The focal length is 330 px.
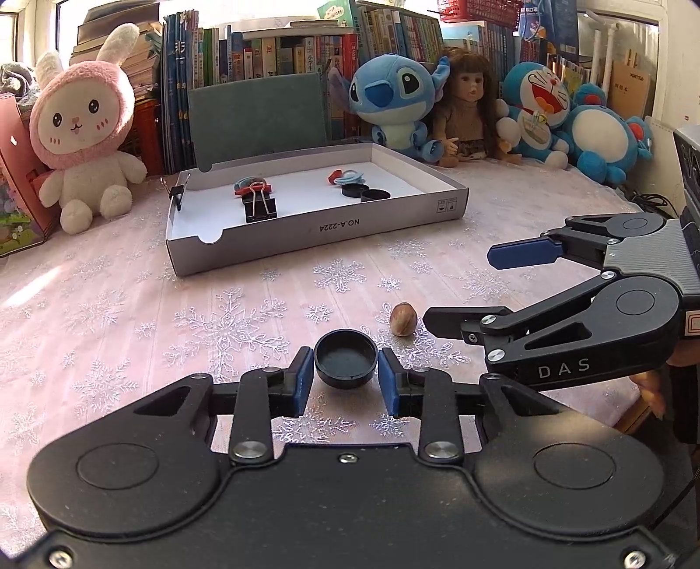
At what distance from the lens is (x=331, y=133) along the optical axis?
0.602 meters

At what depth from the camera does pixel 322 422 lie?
155 millimetres

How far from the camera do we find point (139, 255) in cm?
27.4

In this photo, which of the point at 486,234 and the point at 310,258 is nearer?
the point at 310,258

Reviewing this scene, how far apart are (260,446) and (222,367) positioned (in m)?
0.133

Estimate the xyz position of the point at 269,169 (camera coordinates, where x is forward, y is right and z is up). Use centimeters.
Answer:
(44.7, -11.4, 15.4)

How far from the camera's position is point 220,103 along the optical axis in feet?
1.394

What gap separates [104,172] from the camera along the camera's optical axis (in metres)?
0.344

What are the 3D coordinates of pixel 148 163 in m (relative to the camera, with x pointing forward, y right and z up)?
(0.451, -0.336, 0.189)

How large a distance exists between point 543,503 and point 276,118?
535 mm

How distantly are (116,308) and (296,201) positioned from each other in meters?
0.229

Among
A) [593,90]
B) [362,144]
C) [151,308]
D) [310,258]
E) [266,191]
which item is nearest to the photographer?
[151,308]

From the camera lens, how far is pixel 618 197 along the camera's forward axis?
47.7 cm

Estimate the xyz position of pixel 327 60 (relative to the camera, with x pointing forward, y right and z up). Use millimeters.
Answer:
(517, -40, 405)

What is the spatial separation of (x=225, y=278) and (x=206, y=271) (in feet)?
0.072

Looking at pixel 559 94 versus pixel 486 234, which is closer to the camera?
pixel 486 234

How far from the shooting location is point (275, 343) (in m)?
0.199

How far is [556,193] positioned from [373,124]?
1.092ft

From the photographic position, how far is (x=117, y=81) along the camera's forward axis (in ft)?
0.958

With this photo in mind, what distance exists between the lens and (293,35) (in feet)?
1.542

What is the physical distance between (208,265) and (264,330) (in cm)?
8.8

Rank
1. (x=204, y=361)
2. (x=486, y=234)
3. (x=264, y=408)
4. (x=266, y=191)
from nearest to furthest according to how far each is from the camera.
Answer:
1. (x=264, y=408)
2. (x=204, y=361)
3. (x=486, y=234)
4. (x=266, y=191)
